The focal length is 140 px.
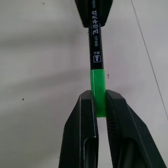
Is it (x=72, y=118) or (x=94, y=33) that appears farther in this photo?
(x=94, y=33)

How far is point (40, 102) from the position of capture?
0.148 meters

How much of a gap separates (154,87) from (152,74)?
0.022 m

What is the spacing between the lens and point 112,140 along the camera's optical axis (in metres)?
0.073

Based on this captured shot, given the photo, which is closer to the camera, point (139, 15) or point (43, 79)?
point (43, 79)

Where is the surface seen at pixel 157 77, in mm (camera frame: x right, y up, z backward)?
(120, 11, -230)

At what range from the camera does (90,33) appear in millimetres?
107

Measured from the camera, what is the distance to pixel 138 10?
0.240 meters

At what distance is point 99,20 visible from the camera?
0.357 feet

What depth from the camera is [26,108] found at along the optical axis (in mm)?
143

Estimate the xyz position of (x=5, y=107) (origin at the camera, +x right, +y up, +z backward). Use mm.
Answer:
(-80, -24, -137)

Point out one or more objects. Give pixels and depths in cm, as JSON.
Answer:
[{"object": "cap", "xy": [98, 87], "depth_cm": 9.6}, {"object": "marker", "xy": [95, 41], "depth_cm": 10.5}]

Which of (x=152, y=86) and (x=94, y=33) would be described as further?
(x=152, y=86)

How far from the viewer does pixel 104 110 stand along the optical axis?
9.3 centimetres

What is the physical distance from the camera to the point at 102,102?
94mm

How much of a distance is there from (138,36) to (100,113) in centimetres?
18.1

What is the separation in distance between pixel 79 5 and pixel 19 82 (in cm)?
9.7
